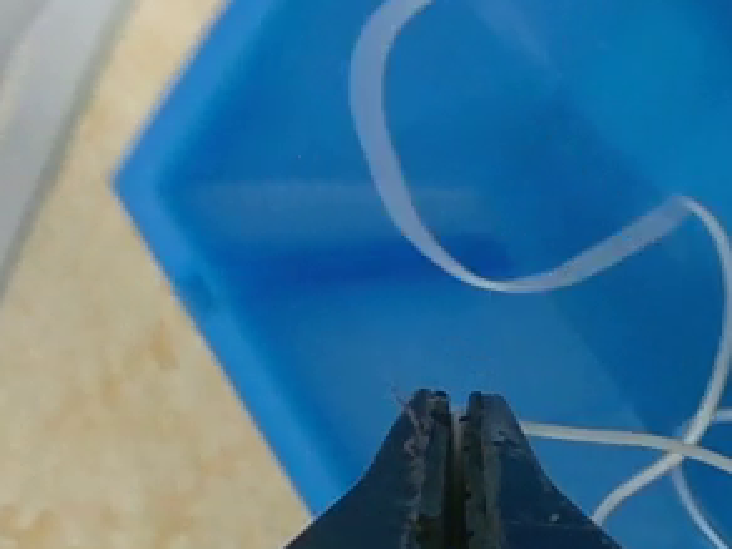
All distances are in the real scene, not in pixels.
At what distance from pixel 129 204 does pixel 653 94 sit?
0.429 ft

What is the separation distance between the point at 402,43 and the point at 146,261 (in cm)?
20.3

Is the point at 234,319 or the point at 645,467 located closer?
the point at 234,319

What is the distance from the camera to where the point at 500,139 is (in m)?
0.28

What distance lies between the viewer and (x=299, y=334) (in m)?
0.22

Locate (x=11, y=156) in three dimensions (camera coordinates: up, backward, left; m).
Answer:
(0.048, -0.454, 0.143)

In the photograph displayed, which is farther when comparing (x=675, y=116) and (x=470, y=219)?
(x=470, y=219)

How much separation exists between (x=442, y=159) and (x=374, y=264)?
37 millimetres

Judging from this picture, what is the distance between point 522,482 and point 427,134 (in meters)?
0.16

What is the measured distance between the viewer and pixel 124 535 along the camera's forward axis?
0.42 m

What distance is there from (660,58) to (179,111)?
0.398ft

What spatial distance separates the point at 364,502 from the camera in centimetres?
10.5

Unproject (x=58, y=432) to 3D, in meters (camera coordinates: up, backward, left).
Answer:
(-0.064, -0.449, 0.123)

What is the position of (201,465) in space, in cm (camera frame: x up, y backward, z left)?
(-6.8, -39.3, 5.8)

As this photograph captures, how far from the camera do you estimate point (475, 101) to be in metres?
0.26

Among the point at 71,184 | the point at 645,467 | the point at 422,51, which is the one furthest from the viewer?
the point at 71,184

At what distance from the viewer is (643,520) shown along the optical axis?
248 millimetres

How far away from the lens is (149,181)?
22.9cm

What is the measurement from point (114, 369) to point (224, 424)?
0.206 feet

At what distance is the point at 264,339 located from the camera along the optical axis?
21.5 centimetres

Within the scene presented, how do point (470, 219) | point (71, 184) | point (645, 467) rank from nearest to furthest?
point (645, 467) → point (470, 219) → point (71, 184)

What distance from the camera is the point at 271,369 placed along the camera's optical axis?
211 mm

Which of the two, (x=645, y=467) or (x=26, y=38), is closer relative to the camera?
(x=645, y=467)
